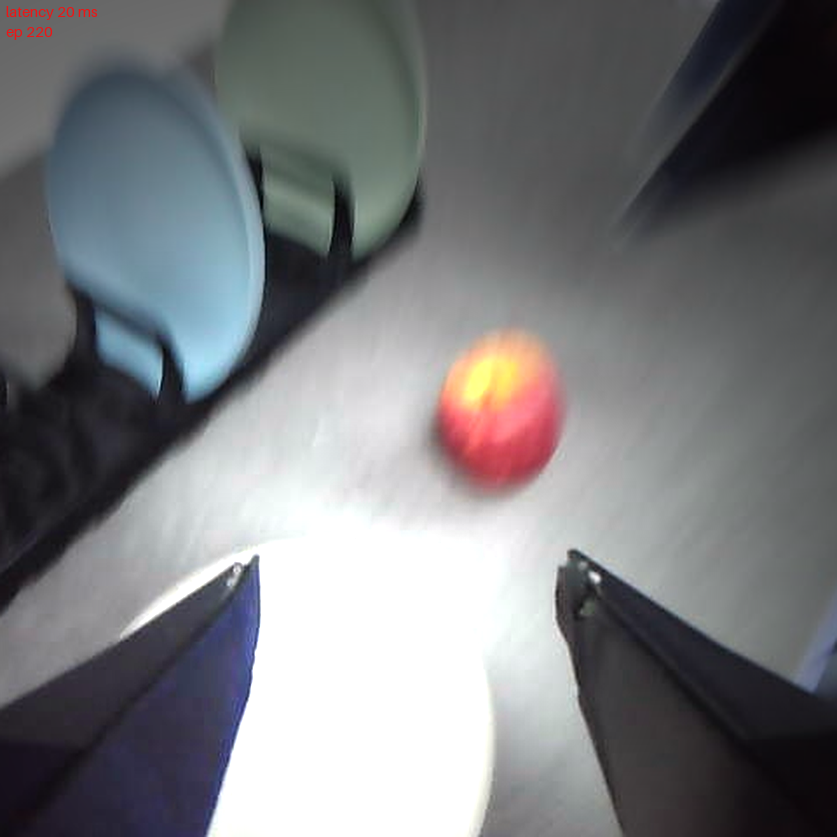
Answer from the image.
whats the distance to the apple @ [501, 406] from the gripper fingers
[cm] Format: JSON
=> {"value_cm": 29.7}
